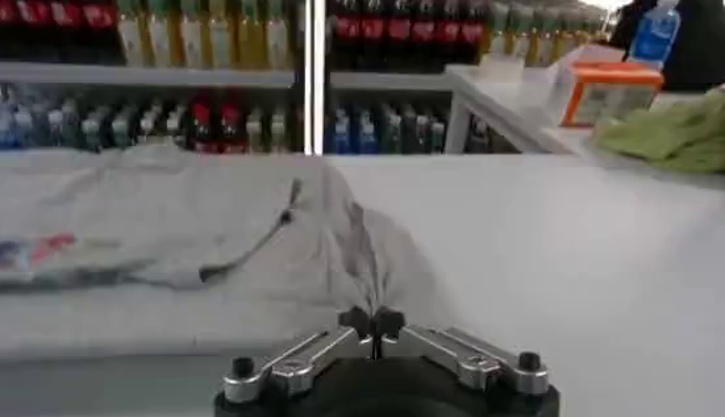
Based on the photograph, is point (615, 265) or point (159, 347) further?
point (615, 265)

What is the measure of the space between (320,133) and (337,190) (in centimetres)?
77.6

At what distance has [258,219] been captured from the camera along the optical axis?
0.377m

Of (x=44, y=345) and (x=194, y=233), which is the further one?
(x=194, y=233)

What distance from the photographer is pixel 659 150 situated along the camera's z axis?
587 mm

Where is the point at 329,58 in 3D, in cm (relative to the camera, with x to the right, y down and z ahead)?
(-8.5, -38.6, 114.1)

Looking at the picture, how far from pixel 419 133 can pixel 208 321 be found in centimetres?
113.3

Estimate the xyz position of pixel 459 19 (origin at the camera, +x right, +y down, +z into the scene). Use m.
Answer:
(0.268, -0.521, 1.219)

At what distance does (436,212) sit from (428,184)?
6.1 cm

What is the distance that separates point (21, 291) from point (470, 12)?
1220mm

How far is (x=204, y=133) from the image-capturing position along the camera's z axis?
1222 mm

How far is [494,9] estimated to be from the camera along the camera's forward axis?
48.34 inches

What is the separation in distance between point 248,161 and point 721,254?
1.571ft

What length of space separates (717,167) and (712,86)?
0.616 m

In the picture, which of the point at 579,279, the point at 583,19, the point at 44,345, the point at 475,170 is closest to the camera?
the point at 44,345

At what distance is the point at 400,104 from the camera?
143.6 cm

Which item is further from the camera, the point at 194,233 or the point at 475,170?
the point at 475,170

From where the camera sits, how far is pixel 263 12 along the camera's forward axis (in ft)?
3.771

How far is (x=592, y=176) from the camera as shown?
21.22 inches

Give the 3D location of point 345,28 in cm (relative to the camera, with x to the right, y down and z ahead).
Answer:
(-4.5, -47.6, 117.1)

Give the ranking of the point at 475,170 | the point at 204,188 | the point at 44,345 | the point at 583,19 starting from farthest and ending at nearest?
the point at 583,19
the point at 475,170
the point at 204,188
the point at 44,345

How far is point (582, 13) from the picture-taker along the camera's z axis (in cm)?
128.1

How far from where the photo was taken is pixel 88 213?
14.79 inches
